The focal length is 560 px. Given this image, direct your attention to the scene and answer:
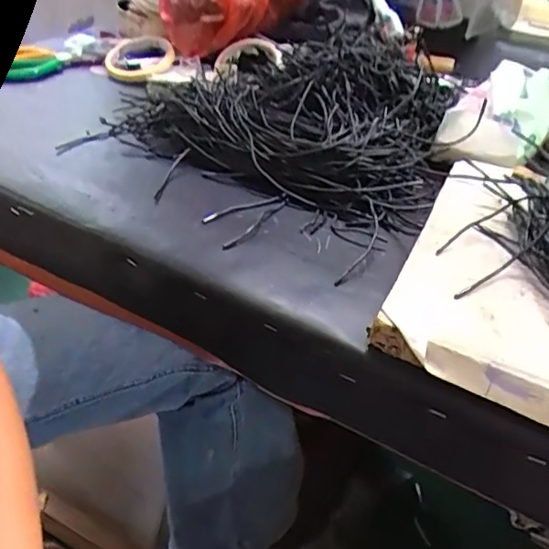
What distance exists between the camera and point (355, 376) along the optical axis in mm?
378

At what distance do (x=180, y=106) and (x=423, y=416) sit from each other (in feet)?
1.359

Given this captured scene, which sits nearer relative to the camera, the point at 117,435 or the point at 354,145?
the point at 354,145

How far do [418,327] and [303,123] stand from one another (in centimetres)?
29.7

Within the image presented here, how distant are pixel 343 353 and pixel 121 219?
23.6 cm

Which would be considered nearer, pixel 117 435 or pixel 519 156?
pixel 519 156

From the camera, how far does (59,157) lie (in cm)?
56.8

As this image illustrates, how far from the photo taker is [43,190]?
51.9 cm

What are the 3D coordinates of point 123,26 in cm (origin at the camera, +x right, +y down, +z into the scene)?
(-23.5, -38.6, 86.6)

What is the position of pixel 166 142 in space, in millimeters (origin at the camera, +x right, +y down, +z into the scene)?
(-118, -144, 605)

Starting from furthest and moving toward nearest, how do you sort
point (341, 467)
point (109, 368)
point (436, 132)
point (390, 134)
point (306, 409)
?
point (341, 467) → point (436, 132) → point (390, 134) → point (109, 368) → point (306, 409)

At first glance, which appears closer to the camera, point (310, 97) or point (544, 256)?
point (544, 256)

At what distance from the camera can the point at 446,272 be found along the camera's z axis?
41.1 cm

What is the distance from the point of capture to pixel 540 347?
0.354 m

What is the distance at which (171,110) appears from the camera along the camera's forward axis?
0.608 meters

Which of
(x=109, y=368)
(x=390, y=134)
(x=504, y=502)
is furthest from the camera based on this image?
(x=390, y=134)

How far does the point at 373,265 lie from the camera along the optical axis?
1.496ft

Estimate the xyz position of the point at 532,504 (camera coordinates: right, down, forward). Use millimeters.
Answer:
(164, 146, 352)

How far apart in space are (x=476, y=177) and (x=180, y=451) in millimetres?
408

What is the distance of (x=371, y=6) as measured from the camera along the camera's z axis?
83.1 centimetres

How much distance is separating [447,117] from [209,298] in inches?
14.17

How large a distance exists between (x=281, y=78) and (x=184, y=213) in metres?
0.255

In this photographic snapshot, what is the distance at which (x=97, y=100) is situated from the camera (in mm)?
715
